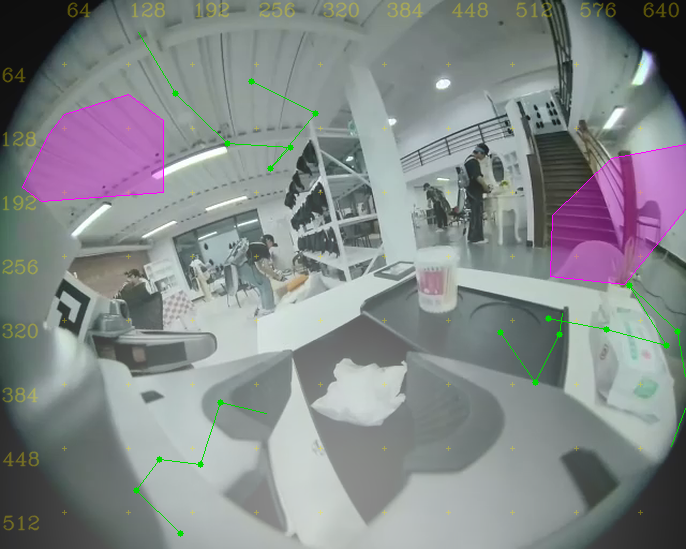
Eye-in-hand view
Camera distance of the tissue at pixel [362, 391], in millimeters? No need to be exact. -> 141 millimeters
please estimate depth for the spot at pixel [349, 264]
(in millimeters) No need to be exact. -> 1614 millimeters
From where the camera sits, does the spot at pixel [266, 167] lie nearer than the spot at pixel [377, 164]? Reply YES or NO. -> NO
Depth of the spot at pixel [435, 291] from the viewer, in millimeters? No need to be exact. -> 182 millimeters
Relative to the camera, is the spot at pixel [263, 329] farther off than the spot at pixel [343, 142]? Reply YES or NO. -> NO
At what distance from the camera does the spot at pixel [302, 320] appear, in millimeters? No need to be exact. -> 405 millimeters
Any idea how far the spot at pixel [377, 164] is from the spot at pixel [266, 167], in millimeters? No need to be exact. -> 3634 millimeters
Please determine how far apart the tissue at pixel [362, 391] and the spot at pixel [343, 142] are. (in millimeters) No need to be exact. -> 2015 millimeters
